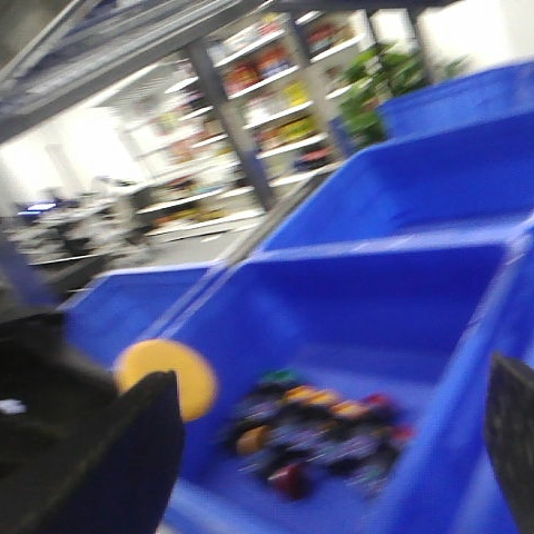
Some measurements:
**In this picture, the orange-yellow round-capped button at (148, 356) is left of the gripper or right?**
Left

**How much reach is still needed along the approach axis to get level with the orange-yellow round-capped button at (148, 356)? Measure in mm.**
91mm

